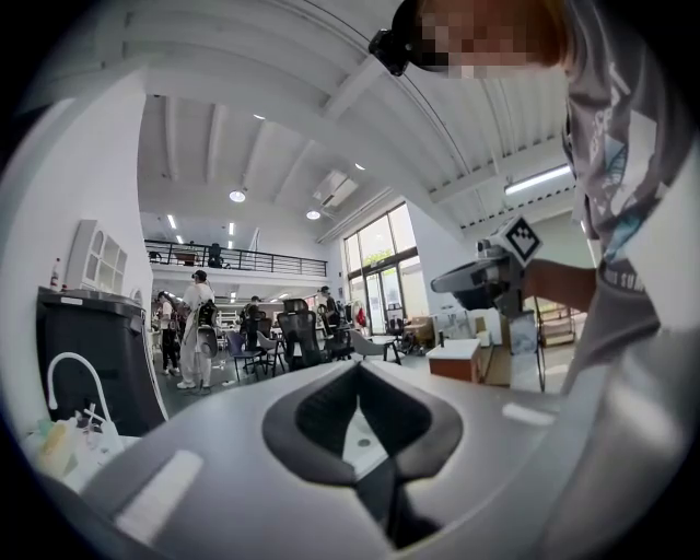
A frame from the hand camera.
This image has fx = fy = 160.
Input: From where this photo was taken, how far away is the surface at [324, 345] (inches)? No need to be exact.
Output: 87 inches
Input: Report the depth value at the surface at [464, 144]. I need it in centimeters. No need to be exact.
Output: 139 centimeters
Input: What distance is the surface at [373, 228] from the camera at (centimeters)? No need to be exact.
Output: 636 centimeters
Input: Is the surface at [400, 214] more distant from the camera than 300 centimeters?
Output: yep
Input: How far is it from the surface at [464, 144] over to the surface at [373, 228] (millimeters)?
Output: 5020 millimeters
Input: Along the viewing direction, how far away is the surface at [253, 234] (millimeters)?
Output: 6765 millimeters
